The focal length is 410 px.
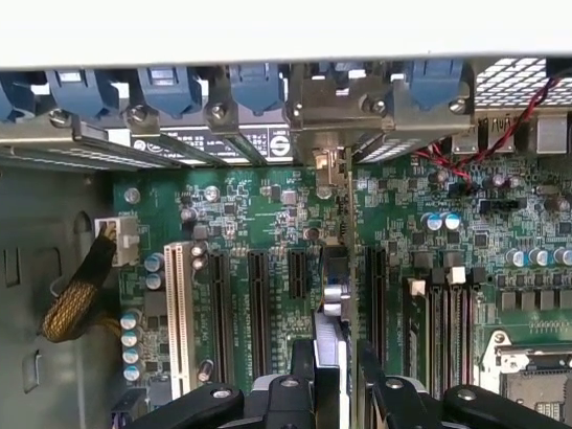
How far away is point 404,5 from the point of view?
6.3cm

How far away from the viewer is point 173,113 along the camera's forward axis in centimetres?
10.0

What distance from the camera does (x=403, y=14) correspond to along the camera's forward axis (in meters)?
0.063

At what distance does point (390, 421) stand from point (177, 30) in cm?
8.4

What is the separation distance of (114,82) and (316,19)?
5.9 centimetres

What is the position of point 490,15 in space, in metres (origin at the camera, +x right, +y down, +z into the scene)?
(0.032, -0.031, 0.063)

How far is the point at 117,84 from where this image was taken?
10.2 centimetres

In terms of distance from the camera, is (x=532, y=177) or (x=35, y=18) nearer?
(x=35, y=18)

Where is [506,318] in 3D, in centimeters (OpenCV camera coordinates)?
(11.9, 5.6, 21.4)

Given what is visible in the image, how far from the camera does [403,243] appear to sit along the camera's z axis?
215 mm

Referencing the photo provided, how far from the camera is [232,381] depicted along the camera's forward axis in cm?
21.7

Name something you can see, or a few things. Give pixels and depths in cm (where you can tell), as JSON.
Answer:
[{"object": "blue clips", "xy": [255, 81], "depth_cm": 9.3}, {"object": "green motherboard", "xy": [271, 222], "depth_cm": 21.7}, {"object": "gpu", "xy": [334, 316]}]

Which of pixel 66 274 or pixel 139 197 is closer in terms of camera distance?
pixel 66 274

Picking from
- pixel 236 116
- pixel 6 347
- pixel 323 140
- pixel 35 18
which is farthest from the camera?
pixel 6 347

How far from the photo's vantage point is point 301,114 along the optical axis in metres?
0.105

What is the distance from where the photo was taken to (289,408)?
0.091 meters

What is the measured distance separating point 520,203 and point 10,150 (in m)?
0.215

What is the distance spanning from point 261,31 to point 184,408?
81 millimetres
